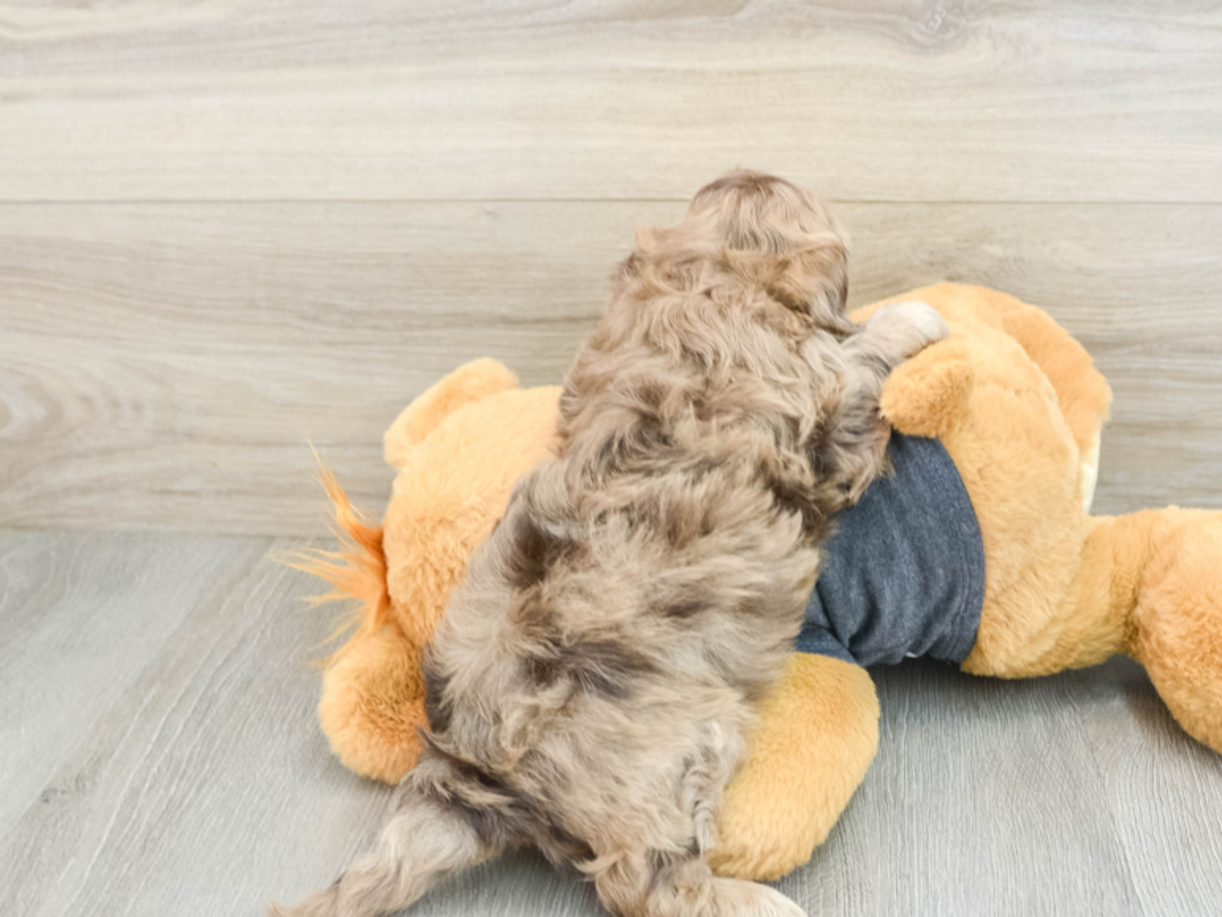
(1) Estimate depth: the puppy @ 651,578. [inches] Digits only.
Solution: 22.0
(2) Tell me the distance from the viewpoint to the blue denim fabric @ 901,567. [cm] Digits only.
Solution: 63.3
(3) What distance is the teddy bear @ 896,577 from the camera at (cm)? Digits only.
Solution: 63.2
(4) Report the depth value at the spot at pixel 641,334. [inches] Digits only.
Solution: 23.1
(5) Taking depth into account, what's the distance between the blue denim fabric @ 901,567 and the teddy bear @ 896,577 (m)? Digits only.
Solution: 0.004
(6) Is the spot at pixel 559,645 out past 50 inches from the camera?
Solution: Nope
